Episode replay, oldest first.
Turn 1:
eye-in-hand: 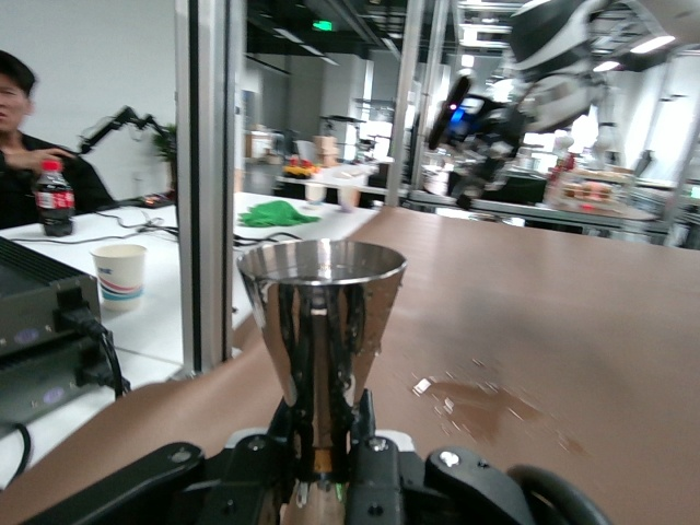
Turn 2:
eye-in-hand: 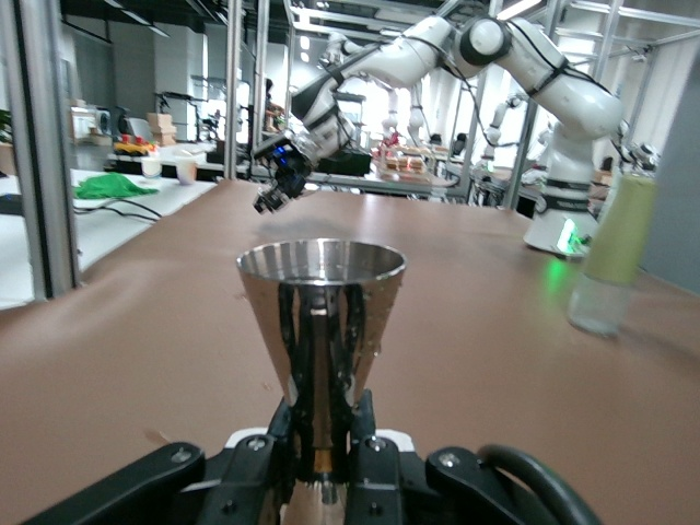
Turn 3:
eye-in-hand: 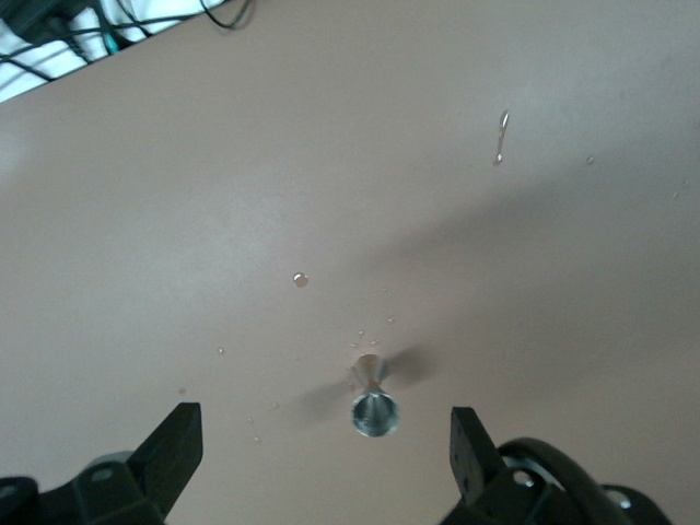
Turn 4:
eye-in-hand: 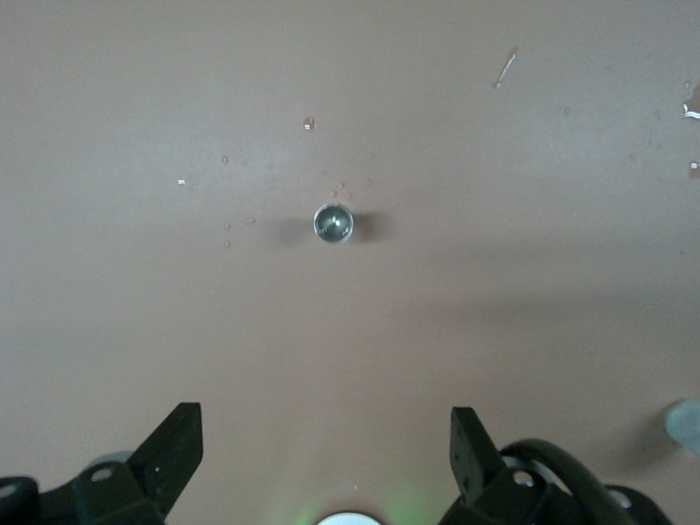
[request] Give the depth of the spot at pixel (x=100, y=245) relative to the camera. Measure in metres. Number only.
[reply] 0.642
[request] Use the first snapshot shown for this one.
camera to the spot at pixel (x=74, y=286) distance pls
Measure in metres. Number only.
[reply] 0.393
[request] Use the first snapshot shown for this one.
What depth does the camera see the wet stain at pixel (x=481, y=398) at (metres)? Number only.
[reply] 0.464
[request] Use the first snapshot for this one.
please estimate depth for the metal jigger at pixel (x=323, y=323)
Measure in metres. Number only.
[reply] 0.101
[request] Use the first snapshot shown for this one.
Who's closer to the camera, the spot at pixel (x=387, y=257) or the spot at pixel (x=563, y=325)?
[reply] spot at pixel (x=387, y=257)
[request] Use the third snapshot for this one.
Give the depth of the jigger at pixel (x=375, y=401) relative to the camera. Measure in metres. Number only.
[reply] 0.421
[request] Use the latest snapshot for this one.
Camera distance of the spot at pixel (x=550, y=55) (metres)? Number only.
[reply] 0.589
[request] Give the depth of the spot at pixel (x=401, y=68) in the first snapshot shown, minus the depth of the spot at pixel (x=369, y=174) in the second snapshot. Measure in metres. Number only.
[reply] -1.031
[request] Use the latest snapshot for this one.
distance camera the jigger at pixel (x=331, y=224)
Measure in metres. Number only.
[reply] 0.532
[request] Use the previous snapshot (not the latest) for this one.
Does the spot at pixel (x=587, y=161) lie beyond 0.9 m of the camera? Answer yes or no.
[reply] no
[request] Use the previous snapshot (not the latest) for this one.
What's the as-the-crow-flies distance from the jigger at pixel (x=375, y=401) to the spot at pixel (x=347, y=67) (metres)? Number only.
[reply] 0.366
